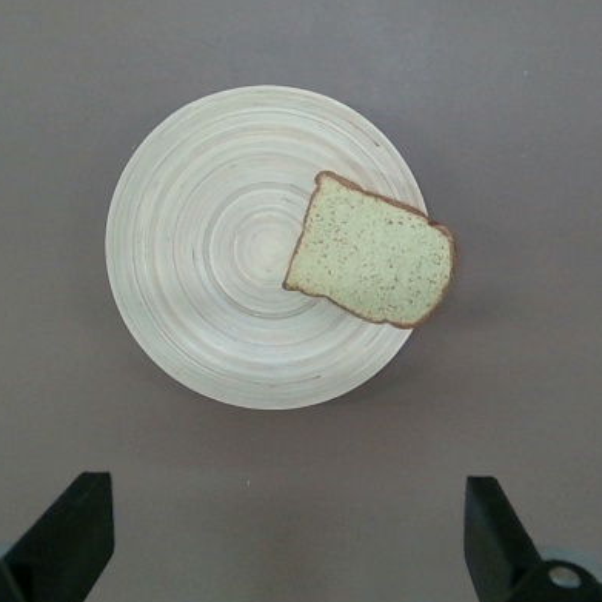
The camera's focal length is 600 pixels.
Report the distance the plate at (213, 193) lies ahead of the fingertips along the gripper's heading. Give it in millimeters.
406 millimeters
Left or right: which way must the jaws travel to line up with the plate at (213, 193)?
Left
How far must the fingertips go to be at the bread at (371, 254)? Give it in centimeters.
37.9 centimeters
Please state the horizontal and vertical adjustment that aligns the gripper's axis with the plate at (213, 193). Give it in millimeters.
Left by 100 millimeters, up by 92 millimeters
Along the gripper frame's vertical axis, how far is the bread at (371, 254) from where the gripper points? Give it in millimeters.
Up by 36 millimeters
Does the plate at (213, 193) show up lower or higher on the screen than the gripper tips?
Higher
